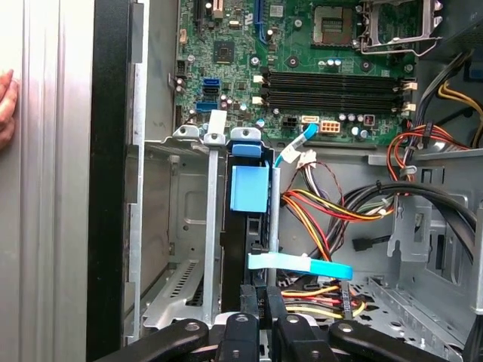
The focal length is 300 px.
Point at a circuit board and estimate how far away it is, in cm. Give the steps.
Location: (229, 38)
Opposite edges: (177, 70), (412, 73)
Size in the image = √((412 − 177)² + (73 − 70)²) = 235 px
Actual size ≈ 24.4 cm
Depth = focal length × actual size ÷ size in the image = 300 × 24.4 ÷ 235 = 31.1 cm
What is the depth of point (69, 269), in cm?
34.2
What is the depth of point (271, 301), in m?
0.134
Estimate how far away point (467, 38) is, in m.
0.264
